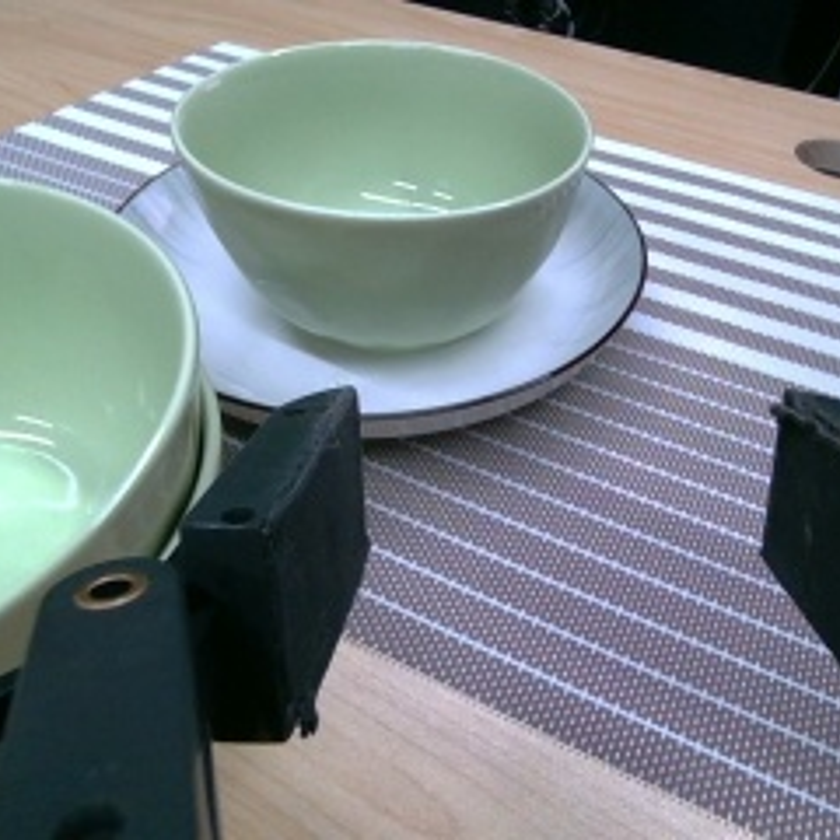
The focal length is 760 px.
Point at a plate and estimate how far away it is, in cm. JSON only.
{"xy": [530, 348], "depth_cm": 25.6}
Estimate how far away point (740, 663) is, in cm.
18.5
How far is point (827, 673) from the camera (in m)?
0.18
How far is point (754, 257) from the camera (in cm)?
32.0
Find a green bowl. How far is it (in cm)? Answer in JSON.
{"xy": [386, 155], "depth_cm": 27.9}
